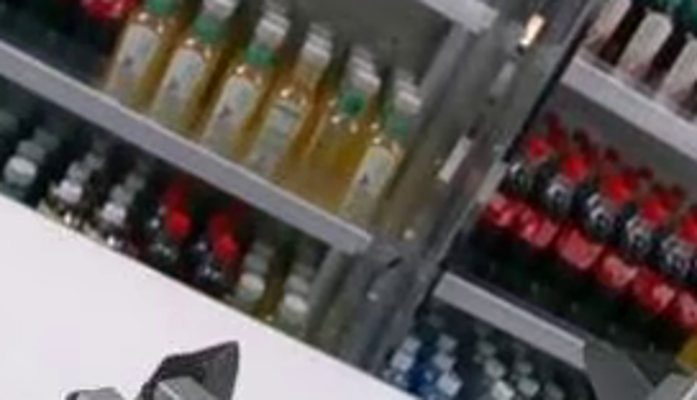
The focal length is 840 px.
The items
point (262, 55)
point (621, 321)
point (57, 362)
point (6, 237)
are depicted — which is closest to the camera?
point (57, 362)

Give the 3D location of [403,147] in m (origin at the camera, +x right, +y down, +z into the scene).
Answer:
(0.079, -0.076, 1.195)

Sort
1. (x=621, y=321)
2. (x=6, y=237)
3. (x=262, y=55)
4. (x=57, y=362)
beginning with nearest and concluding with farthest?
1. (x=57, y=362)
2. (x=6, y=237)
3. (x=262, y=55)
4. (x=621, y=321)

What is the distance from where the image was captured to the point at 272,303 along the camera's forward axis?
1299 mm

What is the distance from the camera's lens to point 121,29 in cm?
113.1

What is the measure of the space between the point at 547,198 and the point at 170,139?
54.1 centimetres

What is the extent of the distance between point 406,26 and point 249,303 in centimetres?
57.5

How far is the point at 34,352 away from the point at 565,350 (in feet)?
3.028

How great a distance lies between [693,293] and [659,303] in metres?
0.057

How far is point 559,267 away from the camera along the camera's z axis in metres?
1.256

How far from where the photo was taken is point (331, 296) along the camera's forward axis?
4.335ft

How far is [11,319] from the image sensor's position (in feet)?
1.715

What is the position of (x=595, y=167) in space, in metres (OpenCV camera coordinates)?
(0.391, -0.051, 1.317)

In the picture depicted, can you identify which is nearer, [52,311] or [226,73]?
[52,311]

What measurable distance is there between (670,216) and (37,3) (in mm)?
997

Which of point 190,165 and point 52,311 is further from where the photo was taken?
point 190,165

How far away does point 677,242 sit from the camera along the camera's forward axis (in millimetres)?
1263

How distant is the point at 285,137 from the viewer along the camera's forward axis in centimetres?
117.1

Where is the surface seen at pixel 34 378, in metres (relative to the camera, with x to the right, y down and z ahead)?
(-0.178, 0.100, 0.490)

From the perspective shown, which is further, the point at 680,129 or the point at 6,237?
the point at 680,129

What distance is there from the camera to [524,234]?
1.233 m

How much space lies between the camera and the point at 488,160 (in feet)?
3.495

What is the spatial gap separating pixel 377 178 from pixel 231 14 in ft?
0.997
